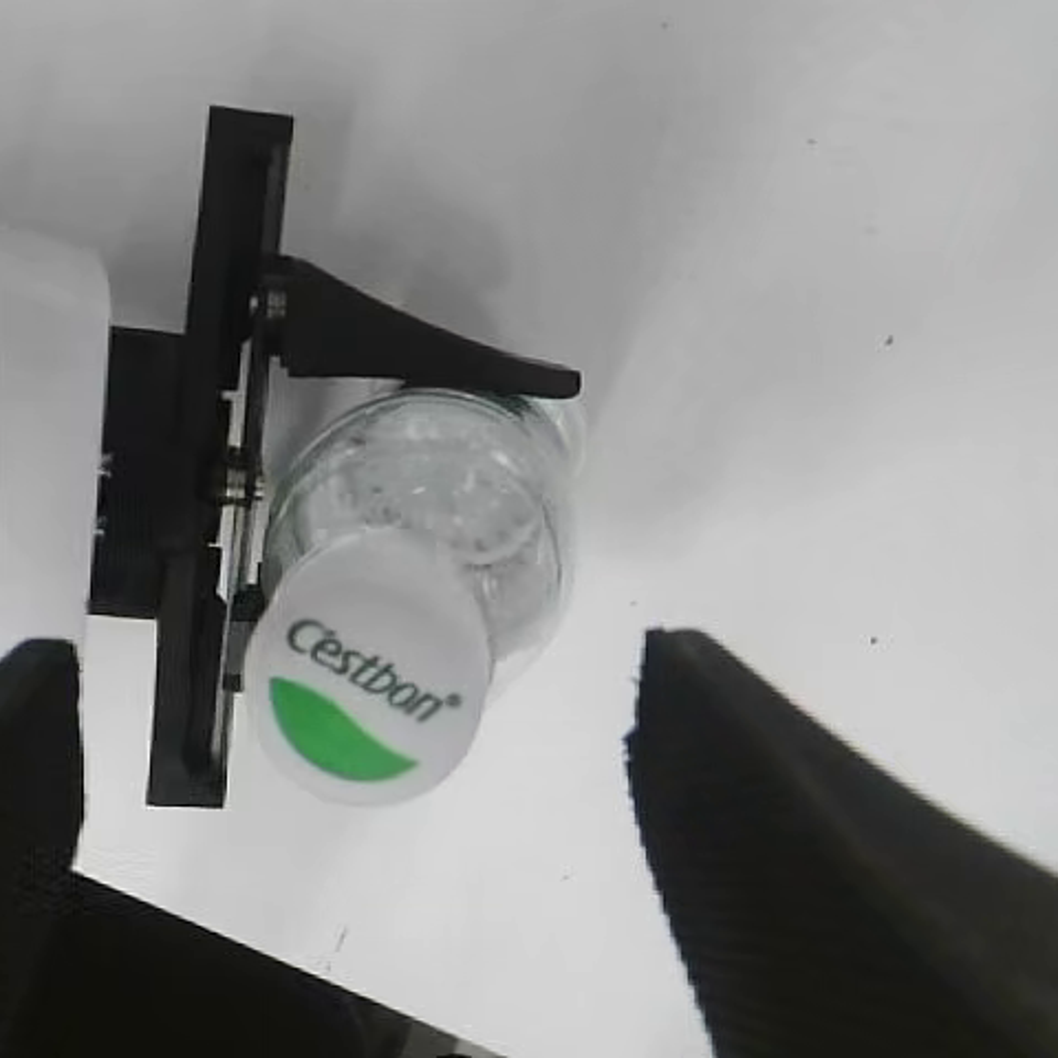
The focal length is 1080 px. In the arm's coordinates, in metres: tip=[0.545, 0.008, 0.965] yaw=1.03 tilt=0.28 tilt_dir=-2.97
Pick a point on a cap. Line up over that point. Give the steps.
Cap: at (362, 677)
Going straight down, the gripper lands at: (379, 668)
Offset right in the image ≈ -0.003 m
Offset up in the image ≈ -0.002 m
Image right, in the arm's axes = (cos(yaw), sin(yaw)) = (cos(1.03), sin(1.03)) = (0.515, 0.857)
Image up, in the arm's axes = (-sin(yaw), cos(yaw)) = (-0.857, 0.515)
Move = offset right × image right + offset up × image up = -0.003 × (0.515, 0.857) + (-0.002) × (-0.857, 0.515) = (0.000, -0.004) m
Target = tip + move = (0.545, 0.008) + (0.000, -0.004) = (0.545, 0.004) m
Length of the move = √(0.000² + (-0.004)²) = 0.004 m
Lined up before moving (within 0.02 m)? 0.004 < 0.02, so yes
